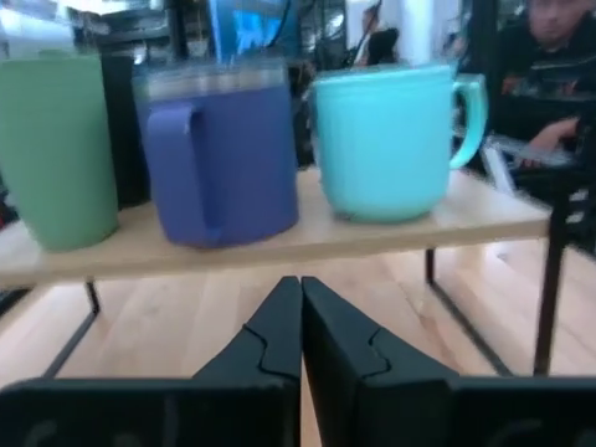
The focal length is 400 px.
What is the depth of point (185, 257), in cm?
25.1
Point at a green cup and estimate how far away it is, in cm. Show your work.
Pixel: (35, 98)
Edges: (26, 60), (52, 250)
Apparent size = √((52 - 26)² + (250 - 60)²) = 192 px
Physical size ≈ 12.5 cm
Depth = focal length · physical size / apparent size = 400 · 12.5 / 192 = 26.0 cm
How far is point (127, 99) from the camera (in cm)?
34.7
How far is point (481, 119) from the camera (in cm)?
27.9
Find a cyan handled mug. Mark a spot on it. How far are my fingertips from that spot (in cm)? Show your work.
Where the fingertips would meet: at (301, 297), depth ≈ 11.0 cm
Cyan handled mug: at (389, 162), depth ≈ 23.7 cm
Ahead = object depth - fingertip depth = 23.7 - 11.0 = 12.7 cm
Right of the fingertips ≈ 6.4 cm
Down from the fingertips ≈ -5.7 cm
Total distance = √(ahead² + right² + down²) = √(12.7² + 6.4² + (-5.7)²) = 15.3 cm
